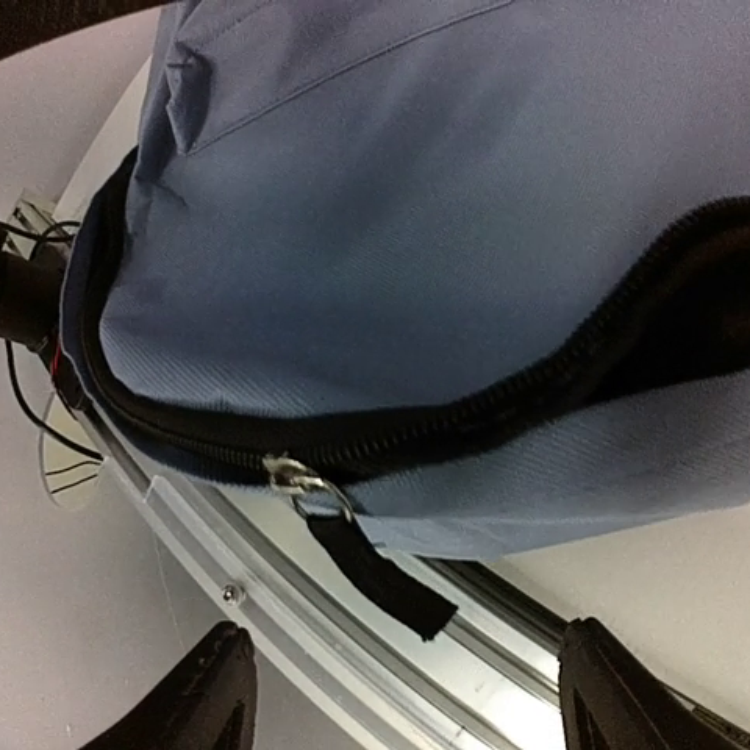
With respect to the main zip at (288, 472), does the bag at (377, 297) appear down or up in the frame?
up
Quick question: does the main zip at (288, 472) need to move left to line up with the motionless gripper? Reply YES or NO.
NO.
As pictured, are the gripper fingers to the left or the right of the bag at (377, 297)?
right
